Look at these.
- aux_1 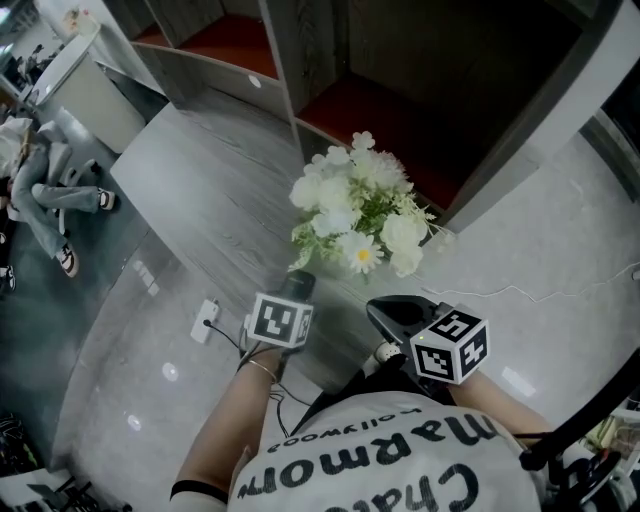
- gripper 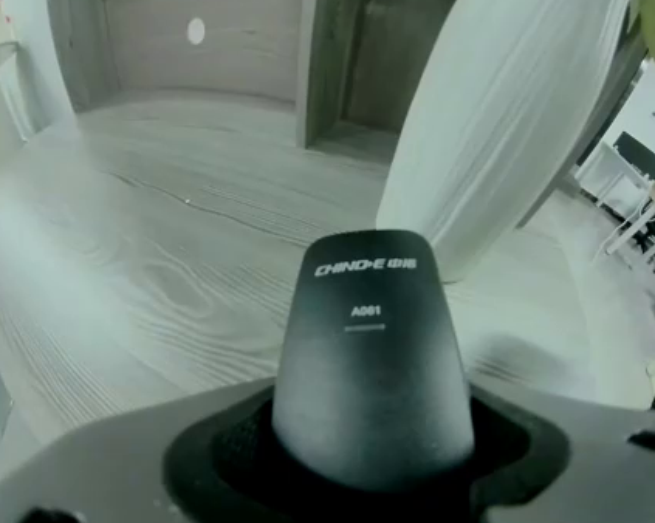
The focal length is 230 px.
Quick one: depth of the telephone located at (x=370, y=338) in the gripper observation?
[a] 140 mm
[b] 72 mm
[b] 72 mm
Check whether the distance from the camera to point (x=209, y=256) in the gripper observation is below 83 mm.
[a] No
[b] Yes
[a] No
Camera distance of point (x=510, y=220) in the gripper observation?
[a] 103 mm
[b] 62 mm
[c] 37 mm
[a] 103 mm
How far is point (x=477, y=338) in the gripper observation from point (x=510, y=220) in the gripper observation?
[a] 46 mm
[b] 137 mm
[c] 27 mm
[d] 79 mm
[d] 79 mm
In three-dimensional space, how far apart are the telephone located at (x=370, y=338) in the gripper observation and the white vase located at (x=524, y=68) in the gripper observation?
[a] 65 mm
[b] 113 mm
[b] 113 mm
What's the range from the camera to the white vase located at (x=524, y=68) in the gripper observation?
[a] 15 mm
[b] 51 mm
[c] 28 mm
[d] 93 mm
[b] 51 mm
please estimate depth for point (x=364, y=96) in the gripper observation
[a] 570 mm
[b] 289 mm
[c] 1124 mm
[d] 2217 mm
[b] 289 mm
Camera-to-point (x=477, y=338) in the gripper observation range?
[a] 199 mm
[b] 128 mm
[b] 128 mm
